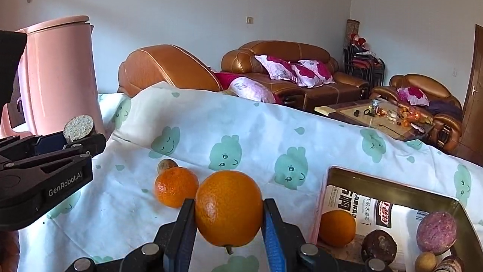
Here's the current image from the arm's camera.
For the large orange at (229, 198), is its width over 0.066 metres? True or false? Answer: False
